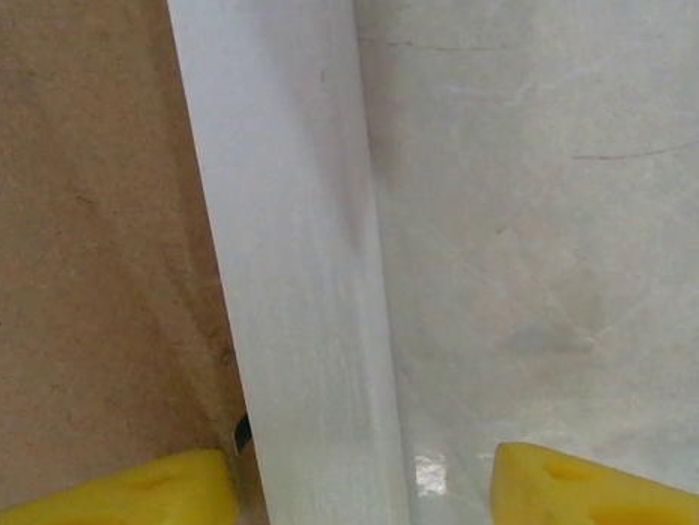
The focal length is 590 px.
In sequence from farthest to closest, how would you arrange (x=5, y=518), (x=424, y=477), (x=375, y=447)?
(x=424, y=477) > (x=375, y=447) > (x=5, y=518)

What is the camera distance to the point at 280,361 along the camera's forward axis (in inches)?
3.38

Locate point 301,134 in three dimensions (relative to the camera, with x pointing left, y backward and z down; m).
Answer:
(0.006, -0.076, -0.017)

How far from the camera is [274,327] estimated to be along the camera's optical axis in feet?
0.277

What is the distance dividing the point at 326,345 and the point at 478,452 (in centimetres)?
4.2

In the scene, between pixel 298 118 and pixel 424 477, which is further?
pixel 424 477

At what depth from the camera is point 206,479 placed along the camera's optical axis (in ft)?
0.270

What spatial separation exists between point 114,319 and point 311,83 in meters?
0.061

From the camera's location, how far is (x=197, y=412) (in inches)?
4.31

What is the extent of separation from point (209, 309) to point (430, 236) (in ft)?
0.132

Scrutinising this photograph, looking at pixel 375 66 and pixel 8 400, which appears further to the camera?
pixel 8 400

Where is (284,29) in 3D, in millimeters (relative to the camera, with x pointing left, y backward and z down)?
(8, -72, -29)

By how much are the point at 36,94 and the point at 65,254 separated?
0.028m

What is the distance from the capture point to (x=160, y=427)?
0.112m

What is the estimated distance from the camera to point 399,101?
0.089 m

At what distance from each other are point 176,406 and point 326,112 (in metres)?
0.065

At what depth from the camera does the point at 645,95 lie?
0.279ft

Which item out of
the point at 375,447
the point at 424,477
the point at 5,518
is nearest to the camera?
the point at 5,518

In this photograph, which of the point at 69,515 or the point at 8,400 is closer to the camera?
the point at 69,515

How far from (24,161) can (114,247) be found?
0.069ft

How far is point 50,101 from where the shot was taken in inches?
3.79

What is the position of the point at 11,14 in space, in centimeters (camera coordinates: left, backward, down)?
(5.4, -9.2, -3.9)

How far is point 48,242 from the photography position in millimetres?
105
